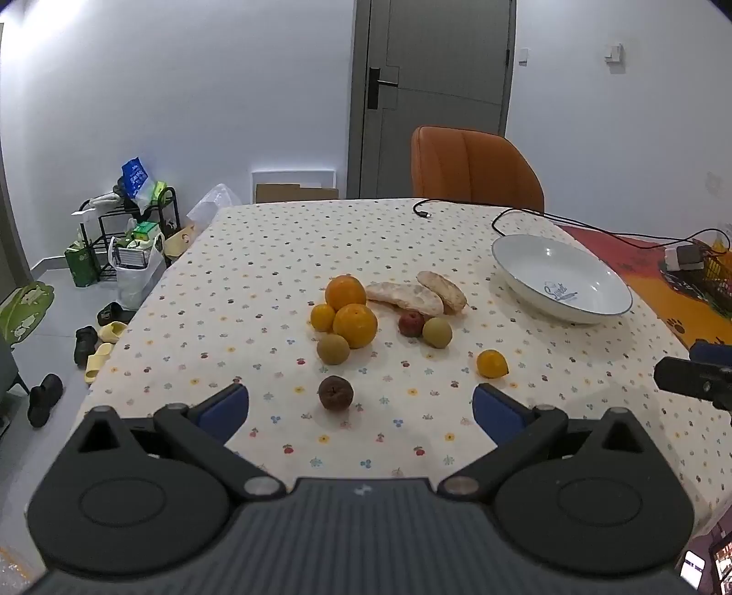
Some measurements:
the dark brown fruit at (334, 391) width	26 mm
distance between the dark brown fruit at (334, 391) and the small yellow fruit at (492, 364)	137 mm
